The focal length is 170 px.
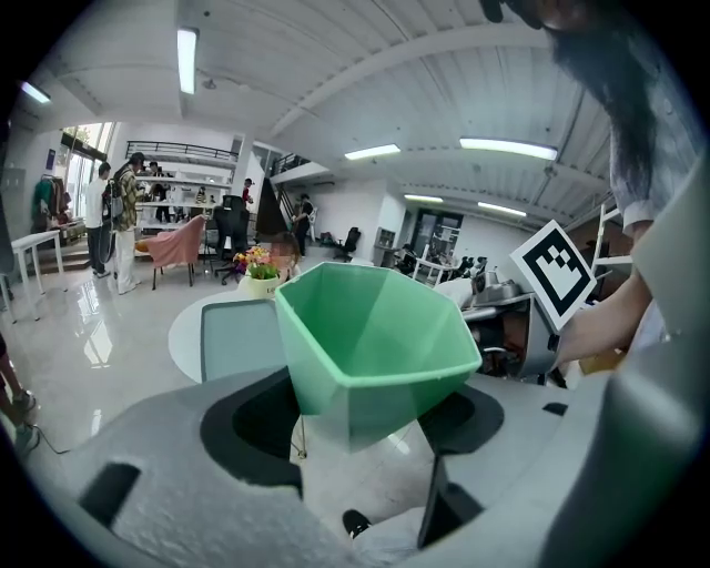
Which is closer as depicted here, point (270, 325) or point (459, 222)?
point (270, 325)

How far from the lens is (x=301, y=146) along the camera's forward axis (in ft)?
10.577

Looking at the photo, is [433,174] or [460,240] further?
[460,240]

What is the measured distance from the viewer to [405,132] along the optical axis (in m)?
2.193

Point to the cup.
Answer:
(372, 344)

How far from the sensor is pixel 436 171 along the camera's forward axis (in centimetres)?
321.8

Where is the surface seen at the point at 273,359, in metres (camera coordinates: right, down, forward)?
(-0.181, 0.169, 0.330)

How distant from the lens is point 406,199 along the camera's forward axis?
506.8 centimetres

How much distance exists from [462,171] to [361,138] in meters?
2.207

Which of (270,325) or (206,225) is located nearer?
(270,325)

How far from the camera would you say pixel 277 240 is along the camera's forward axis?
43.14 inches

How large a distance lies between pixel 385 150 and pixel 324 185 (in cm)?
369.9

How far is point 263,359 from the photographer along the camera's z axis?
0.321 metres

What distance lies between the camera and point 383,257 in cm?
531.5

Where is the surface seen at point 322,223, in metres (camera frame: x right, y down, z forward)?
(-1.196, -2.158, 5.761)

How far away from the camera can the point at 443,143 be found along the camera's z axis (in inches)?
85.58

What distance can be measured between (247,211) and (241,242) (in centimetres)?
39.7

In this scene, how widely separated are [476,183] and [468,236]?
6.894 ft

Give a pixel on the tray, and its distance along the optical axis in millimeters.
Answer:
[235,337], 357 millimeters
